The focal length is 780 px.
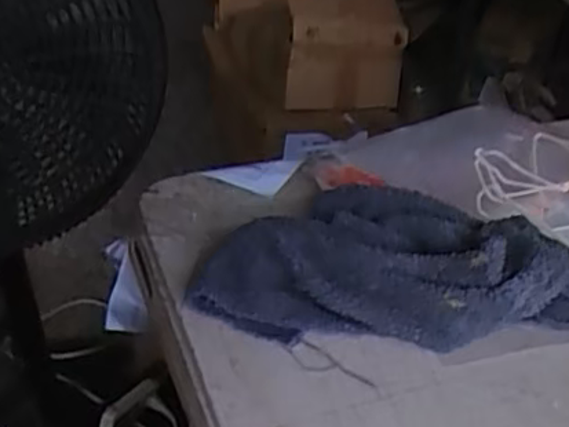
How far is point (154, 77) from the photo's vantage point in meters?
0.789

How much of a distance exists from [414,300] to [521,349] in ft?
0.233

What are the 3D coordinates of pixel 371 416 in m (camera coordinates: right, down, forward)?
(0.043, 0.101, 0.385)

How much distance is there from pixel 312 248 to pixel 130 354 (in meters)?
0.912

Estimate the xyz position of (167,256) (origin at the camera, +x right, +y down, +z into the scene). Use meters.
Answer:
(-0.072, 0.027, 0.481)

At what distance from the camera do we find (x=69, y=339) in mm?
1408

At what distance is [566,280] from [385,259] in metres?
0.103

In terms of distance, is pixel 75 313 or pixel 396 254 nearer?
pixel 396 254

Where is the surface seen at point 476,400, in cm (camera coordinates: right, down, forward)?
(9.9, 9.6, 39.7)

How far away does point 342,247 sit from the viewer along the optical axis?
43.3 cm

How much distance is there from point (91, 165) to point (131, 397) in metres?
0.496

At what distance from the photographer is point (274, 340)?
0.422 metres

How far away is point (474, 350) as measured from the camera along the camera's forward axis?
0.421 meters

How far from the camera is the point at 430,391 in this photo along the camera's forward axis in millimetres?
404

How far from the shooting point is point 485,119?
61.1cm

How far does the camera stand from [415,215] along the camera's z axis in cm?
46.9

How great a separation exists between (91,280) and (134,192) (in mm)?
209

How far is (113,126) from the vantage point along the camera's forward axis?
0.840m

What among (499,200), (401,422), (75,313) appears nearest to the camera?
(401,422)

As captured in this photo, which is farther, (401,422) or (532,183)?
(532,183)

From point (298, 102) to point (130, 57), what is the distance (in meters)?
0.931

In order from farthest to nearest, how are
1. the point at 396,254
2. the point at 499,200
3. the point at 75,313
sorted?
the point at 75,313 > the point at 499,200 > the point at 396,254

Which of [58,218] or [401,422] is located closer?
[401,422]
